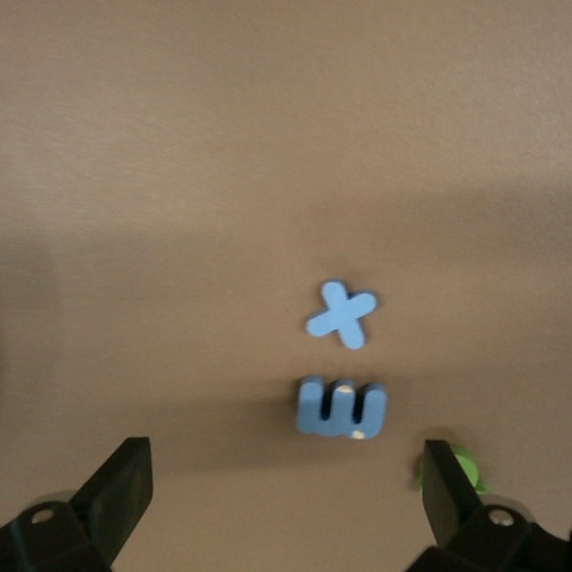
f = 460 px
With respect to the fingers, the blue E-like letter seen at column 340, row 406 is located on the right.
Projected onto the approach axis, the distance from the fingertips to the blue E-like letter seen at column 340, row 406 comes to 0.03 meters.
